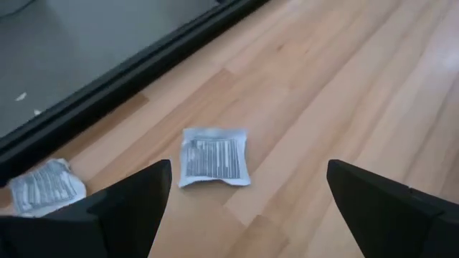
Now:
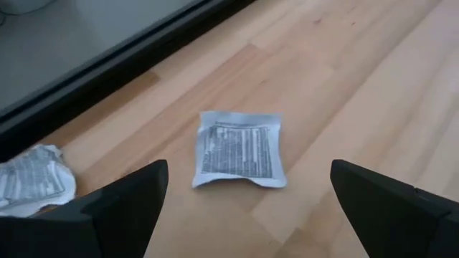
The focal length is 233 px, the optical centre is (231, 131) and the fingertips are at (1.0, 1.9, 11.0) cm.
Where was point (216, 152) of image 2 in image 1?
[196, 160]
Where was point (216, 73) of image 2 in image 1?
[196, 94]
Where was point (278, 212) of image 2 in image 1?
[244, 204]
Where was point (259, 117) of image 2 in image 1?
[229, 131]
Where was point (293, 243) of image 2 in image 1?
[255, 225]
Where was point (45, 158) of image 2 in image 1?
[58, 170]
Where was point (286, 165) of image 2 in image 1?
[251, 168]
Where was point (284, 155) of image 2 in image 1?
[249, 160]
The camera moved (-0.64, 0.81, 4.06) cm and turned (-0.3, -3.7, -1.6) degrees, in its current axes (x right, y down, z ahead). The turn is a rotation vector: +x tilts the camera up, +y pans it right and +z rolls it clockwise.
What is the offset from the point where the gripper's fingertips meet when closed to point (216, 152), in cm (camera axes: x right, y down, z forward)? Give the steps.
In image 1: (196, 160)
Lens distortion: small
With the camera's turn undone = (196, 160) rotated by (0.3, 3.7, 1.6) degrees = (211, 158)
Parallax in y = 158 - 152 = 6 px, too small to triangulate
Estimated depth ~ 13.8 cm
Right of the camera = (x - centre x) * depth / focal length = (216 - 231) * 13.8 / 233 = -0.9 cm
Down from the camera = (y - centre y) * depth / focal length = (152 - 131) * 13.8 / 233 = 1.2 cm
Offset = (right, down, depth) - fingertips = (-0.9, 1.2, 13.8) - (1.0, 1.9, 11.0) = (-1.9, -0.7, 2.8) cm
Would the fingertips close on that exact spot? no
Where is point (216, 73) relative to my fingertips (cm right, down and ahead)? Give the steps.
In image 1: (196, 94)
Lens distortion: small
With the camera's turn undone = (196, 94) rotated by (0.3, 3.7, 1.6) degrees = (212, 92)
Parallax in y = 92 - 73 = 19 px
Pixels from centre = 92 - 131 = -39 px
Depth = (focal length * move down - pixels from centre * move ahead) / parallax = (233 * 0.81 - (-39) * 4.06) / 19 = (188.73 - (-158.34)) / 19 = 347.07 / 19 = 18.3 cm
Right of the camera = (x - centre x) * depth / focal length = (216 - 231) * 18.3 / 233 = -1.2 cm
Down from the camera = (y - centre y) * depth / focal length = (73 - 131) * 18.3 / 233 = -4.6 cm
Offset = (right, down, depth) - fingertips = (-1.2, -4.6, 18.3) - (1.0, 1.9, 11.0) = (-2.2, -6.5, 7.3) cm
Would the fingertips close on that exact spot? no
